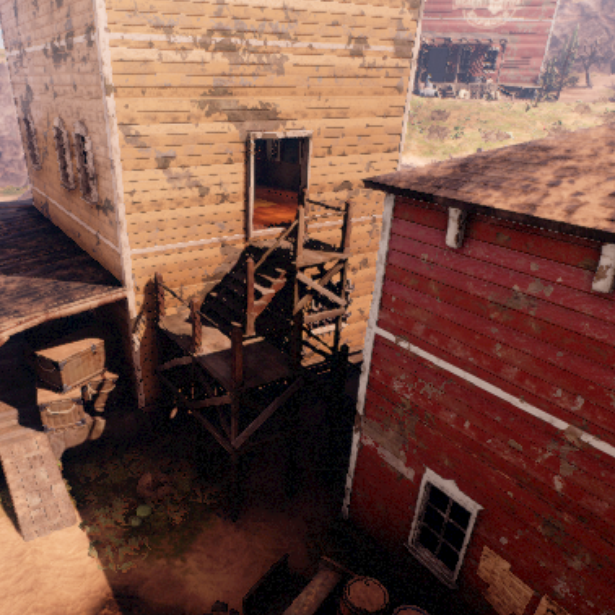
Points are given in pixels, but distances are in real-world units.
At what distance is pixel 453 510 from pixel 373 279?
919cm

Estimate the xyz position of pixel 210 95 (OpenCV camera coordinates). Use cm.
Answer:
(-210, -437, 1147)

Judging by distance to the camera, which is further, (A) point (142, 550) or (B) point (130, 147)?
(B) point (130, 147)

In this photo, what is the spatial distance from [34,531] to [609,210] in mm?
10952

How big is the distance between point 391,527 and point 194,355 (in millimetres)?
5016

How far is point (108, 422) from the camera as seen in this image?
12275 millimetres

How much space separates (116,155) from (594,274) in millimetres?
8736

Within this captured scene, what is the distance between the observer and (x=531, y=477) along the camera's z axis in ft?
21.1

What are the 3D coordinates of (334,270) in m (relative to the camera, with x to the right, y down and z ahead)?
(0.56, -0.78, 12.61)

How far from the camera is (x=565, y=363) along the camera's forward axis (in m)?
5.92

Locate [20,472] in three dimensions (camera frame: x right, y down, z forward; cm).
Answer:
(-641, 367, 1054)

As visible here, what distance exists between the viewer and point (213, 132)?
11747 millimetres

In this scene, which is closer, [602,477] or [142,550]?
[602,477]

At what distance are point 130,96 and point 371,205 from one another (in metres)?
7.22

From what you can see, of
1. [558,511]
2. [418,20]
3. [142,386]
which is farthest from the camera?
[418,20]

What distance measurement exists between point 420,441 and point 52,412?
27.5 feet

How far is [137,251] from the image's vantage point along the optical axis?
37.6ft

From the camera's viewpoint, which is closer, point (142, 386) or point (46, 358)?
point (46, 358)

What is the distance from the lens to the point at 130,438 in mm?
12833

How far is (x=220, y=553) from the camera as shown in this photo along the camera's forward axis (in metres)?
9.80

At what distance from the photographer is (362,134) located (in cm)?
1426

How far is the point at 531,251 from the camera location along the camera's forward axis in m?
6.05

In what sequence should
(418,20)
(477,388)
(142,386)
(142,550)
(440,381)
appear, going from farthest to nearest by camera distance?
1. (418,20)
2. (142,386)
3. (142,550)
4. (440,381)
5. (477,388)
